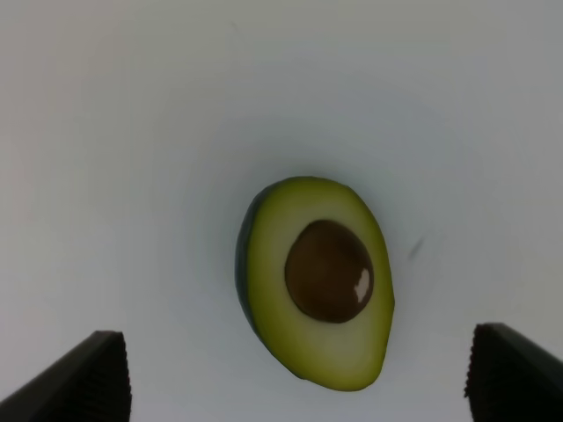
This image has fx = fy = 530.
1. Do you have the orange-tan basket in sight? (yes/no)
no
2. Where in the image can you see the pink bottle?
not in this picture
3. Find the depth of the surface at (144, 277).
approximately 0.231 metres
